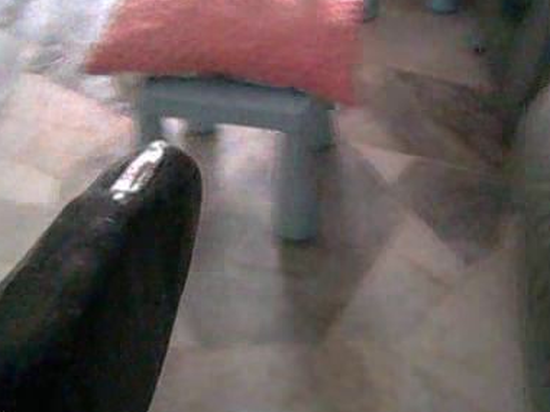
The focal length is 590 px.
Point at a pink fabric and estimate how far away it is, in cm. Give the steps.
Position in the image: (268, 35)
Opposite edges: (110, 21), (358, 51)
Size in the image = √((358 − 110)² + (51 − 21)²) = 250 px
Actual size ≈ 42.5 cm
Distance = focal length × actual size ÷ size in the image = 590 × 42.5 ÷ 250 = 100.3 cm
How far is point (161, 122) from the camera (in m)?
1.015
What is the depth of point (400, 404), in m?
0.909
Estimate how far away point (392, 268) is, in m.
1.100
